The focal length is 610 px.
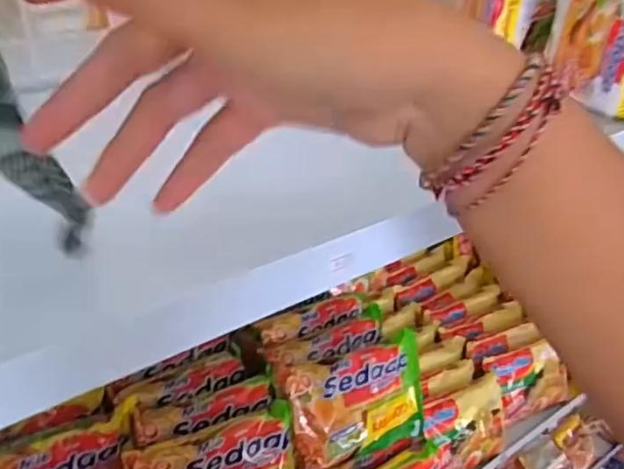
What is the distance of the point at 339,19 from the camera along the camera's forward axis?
18.5 centimetres

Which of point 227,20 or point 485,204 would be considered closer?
point 227,20

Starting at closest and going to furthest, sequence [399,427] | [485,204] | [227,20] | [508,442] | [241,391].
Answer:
[227,20] → [485,204] → [241,391] → [399,427] → [508,442]

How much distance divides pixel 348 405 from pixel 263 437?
0.294 ft

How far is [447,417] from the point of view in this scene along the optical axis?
2.086 ft

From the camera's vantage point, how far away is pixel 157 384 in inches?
20.80

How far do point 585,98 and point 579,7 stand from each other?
6.8 cm

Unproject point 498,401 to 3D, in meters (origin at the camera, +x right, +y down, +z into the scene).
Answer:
(0.213, 0.191, 0.672)

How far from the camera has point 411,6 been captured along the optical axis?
18.4cm

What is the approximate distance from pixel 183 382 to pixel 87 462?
3.93 inches

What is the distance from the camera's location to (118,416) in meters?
0.487

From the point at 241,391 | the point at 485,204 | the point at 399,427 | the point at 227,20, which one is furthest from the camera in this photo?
the point at 399,427

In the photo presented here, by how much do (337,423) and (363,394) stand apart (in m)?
0.036

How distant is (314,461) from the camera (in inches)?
20.94

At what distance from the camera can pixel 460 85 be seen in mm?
190

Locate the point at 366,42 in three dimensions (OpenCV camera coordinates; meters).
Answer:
(0.016, -0.055, 0.189)

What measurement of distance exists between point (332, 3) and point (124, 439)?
0.420 metres

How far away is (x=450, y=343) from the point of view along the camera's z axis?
0.726 metres

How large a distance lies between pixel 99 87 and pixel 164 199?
4.4cm

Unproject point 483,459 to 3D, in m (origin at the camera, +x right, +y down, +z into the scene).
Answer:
(0.195, 0.255, 0.659)

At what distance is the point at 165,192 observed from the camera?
0.242 meters
